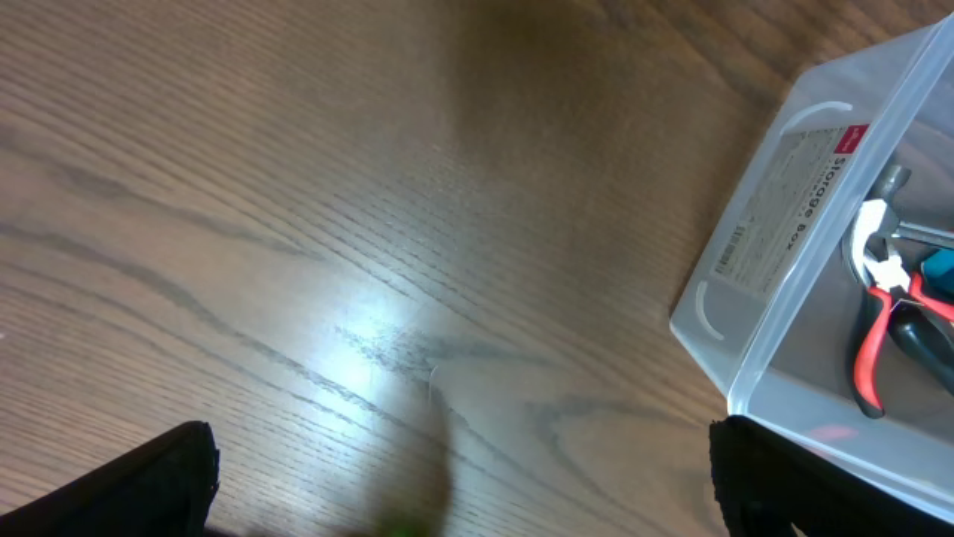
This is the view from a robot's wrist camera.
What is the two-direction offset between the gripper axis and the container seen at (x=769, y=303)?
Right 115 millimeters and down 23 millimeters.
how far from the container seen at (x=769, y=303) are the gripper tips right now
About 151 millimeters.
